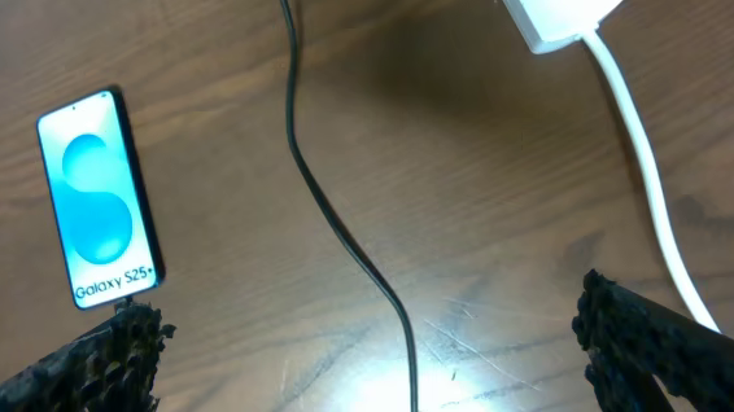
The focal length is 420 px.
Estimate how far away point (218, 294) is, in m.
0.302
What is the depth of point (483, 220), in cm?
27.6
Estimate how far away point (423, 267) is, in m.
0.280
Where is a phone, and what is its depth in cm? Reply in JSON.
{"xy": [86, 139], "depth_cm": 32.1}
